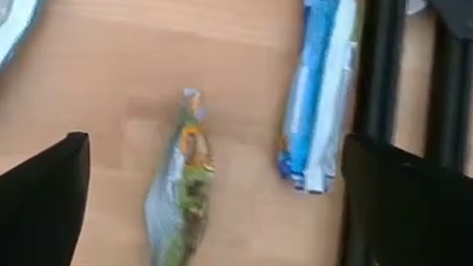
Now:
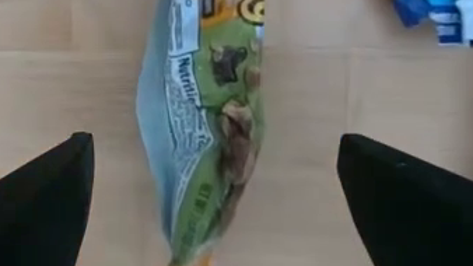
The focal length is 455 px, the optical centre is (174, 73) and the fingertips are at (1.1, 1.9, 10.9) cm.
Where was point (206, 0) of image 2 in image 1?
[187, 157]
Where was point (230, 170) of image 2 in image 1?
[189, 238]
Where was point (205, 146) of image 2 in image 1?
[178, 226]
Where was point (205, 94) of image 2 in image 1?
[181, 200]
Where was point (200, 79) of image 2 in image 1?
[180, 192]
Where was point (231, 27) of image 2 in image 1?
[198, 170]
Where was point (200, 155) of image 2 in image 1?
[176, 231]
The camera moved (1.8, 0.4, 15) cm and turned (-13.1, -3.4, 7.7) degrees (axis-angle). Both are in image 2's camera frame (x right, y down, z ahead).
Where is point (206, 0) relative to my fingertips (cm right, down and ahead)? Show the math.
Same point in image 1: (187, 157)
Lens distortion: small
Corrected for the turn = (187, 157) rotated by (13.1, 3.4, -7.7) degrees = (218, 48)
Disparity in y = 48 - 0 = 48 px
Pixels from centre = 48 - 73 = -25 px
Depth = (focal length * move down - pixels from centre * move ahead) / disparity = (455 * 0.4 - (-25) * 15) / 48 = (182 - (-375)) / 48 = 557 / 48 = 11.6 cm
Right of the camera = (x - centre x) * depth / focal length = (206 - 174) * 11.6 / 455 = 0.8 cm
Down from the camera = (y - centre y) * depth / focal length = (0 - 73) * 11.6 / 455 = -1.9 cm
Offset = (right, down, depth) - fingertips = (0.8, -1.9, 11.6) - (1.1, 1.9, 10.9) = (-0.3, -3.8, 0.7) cm
Between the fingers? no
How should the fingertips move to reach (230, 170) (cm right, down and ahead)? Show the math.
Same point in image 1: (189, 238)
Lens distortion: small
Corrected for the turn = (189, 238) rotated by (13.1, 3.4, -7.7) degrees = (229, 123)
Disparity in y = 123 - 170 = -47 px
Pixels from centre = 123 - 73 = 50 px
Depth = (focal length * move down - pixels from centre * move ahead) / disparity = (455 * 0.4 - 50 * 15) / (-47) = (182 - 750) / (-47) = -568 / (-47) = 12.1 cm
Right of the camera = (x - centre x) * depth / focal length = (230 - 174) * 12.1 / 455 = 1.5 cm
Down from the camera = (y - centre y) * depth / focal length = (170 - 73) * 12.1 / 455 = 2.6 cm
Offset = (right, down, depth) - fingertips = (1.5, 2.6, 12.1) - (1.1, 1.9, 10.9) = (0.4, 0.7, 1.2) cm
Between the fingers? maybe
